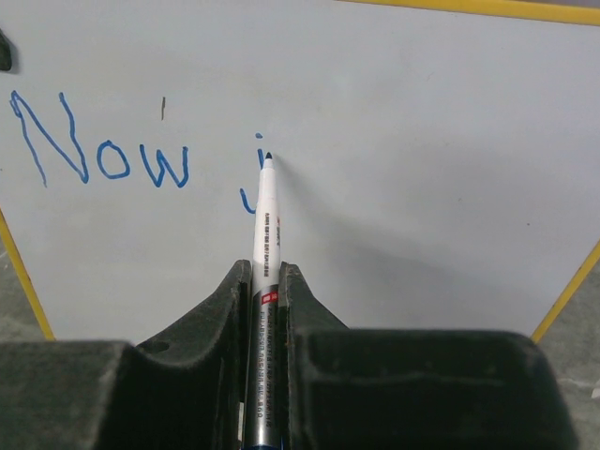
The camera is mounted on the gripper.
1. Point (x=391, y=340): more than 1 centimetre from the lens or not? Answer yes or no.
yes
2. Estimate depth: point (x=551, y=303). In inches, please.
Roughly 10.5 inches.
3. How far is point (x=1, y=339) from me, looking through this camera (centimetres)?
It's roughly 33.2 centimetres from the lens.
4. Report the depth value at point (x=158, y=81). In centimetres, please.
17.9 centimetres.
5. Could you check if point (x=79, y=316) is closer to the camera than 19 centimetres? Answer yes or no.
no
